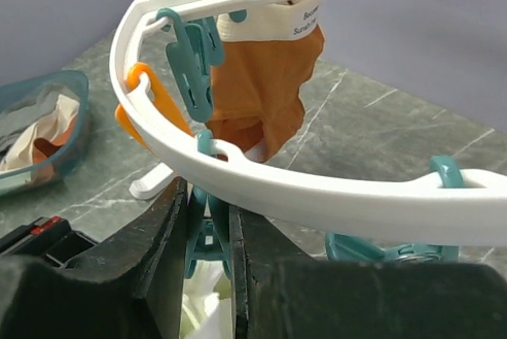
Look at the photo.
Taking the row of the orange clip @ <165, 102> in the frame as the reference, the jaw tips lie below it.
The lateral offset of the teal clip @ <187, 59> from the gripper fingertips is 1.4cm left.
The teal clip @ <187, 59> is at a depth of 21.1cm.
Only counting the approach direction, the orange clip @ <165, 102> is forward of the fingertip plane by 3.4cm.
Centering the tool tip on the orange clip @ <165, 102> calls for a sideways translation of 1.9cm left.
